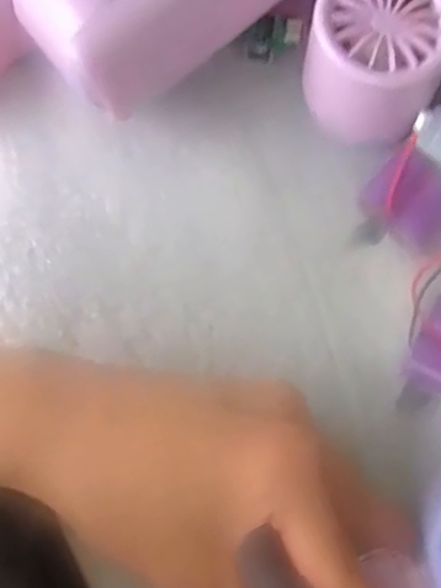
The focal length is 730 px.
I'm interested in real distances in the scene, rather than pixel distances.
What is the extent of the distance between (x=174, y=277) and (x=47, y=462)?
100mm

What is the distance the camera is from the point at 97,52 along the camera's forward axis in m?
0.278

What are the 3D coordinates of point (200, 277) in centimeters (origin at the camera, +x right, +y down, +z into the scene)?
(-0.8, -0.7, 30.4)

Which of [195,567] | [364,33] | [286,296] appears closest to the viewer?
[195,567]

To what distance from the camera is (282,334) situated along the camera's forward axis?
301mm

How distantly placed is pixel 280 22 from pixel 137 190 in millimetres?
93

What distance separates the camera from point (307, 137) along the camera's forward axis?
1.022 feet

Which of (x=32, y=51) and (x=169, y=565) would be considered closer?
(x=169, y=565)

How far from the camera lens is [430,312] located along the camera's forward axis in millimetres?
283

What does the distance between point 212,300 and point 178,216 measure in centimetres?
3.9

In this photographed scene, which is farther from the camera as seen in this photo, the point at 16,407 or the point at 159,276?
the point at 159,276

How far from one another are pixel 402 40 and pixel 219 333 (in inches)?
5.31

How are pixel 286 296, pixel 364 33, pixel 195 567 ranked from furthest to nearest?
1. pixel 286 296
2. pixel 364 33
3. pixel 195 567

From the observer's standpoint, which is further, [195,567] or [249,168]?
[249,168]

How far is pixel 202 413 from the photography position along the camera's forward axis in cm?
23.2

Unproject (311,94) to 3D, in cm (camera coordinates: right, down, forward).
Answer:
(3.7, -8.1, 29.2)

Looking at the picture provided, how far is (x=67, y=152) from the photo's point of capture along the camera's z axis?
1.070ft

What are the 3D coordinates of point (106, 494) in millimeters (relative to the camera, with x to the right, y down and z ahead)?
(-35, 62, 229)

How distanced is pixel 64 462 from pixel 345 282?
139mm

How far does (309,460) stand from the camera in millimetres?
230

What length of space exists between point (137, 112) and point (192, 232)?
0.193ft

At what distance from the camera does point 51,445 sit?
0.233 metres

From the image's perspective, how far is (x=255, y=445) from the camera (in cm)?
22.6
